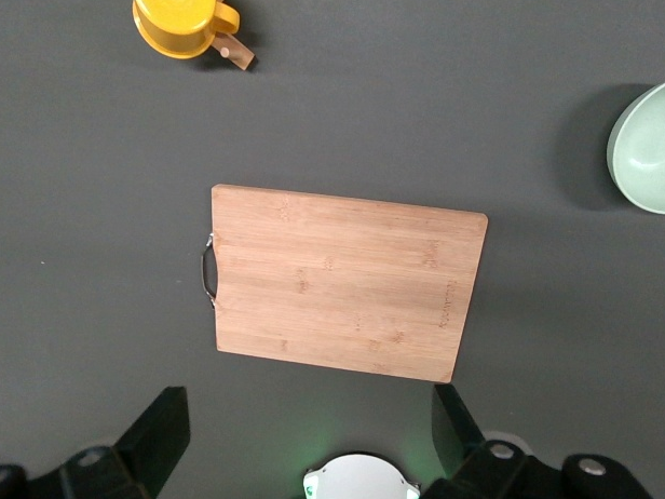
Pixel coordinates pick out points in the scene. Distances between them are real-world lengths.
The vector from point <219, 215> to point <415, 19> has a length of 31 cm.
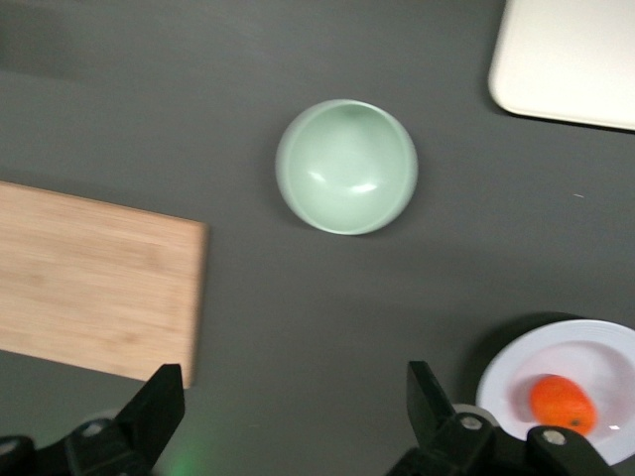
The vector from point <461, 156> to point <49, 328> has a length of 58 cm.
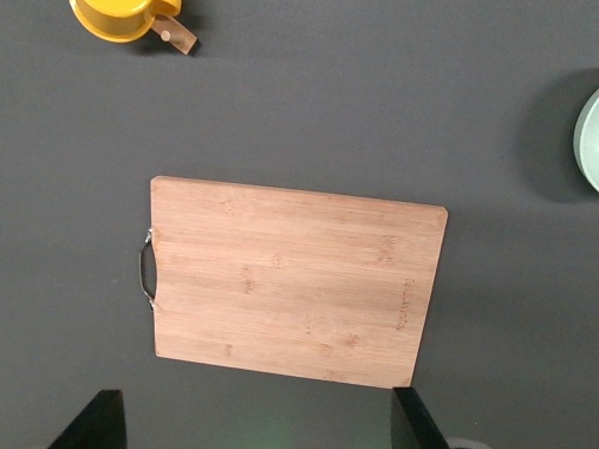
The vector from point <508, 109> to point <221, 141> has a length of 30 cm.
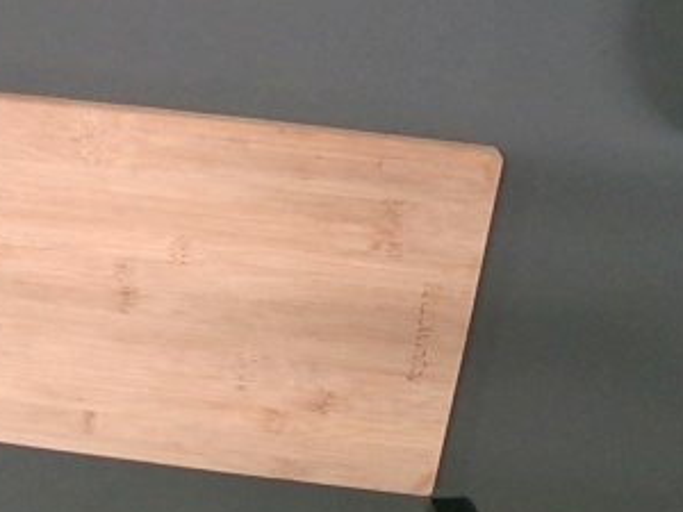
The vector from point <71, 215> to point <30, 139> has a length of 5 cm.
